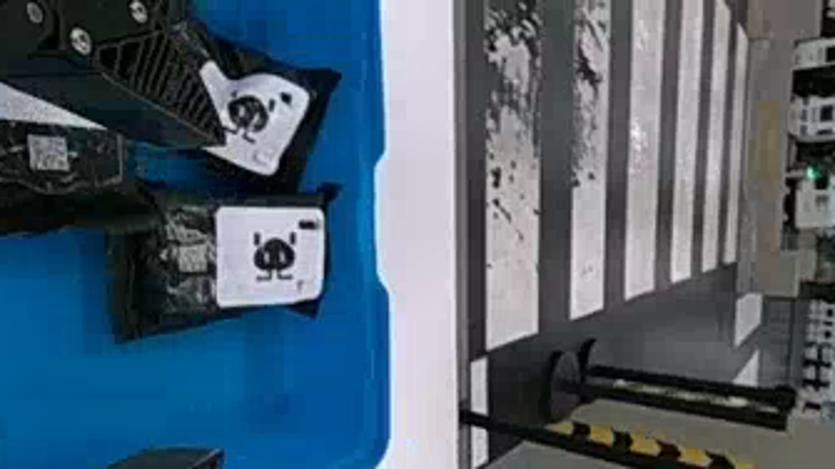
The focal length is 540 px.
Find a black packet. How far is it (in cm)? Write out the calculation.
Pixel: (48, 180)
Endpoints: (59, 125), (63, 227)
Apparent span = √((63 − 59)² + (227 − 125)²) = 102 px
Actual span ≈ 4.4 cm
Depth = focal length × actual span ÷ apparent span = 540 × 4.4 ÷ 102 = 23.3 cm
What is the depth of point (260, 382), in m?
0.362
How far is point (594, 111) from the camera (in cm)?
256.4
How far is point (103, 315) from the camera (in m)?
0.284
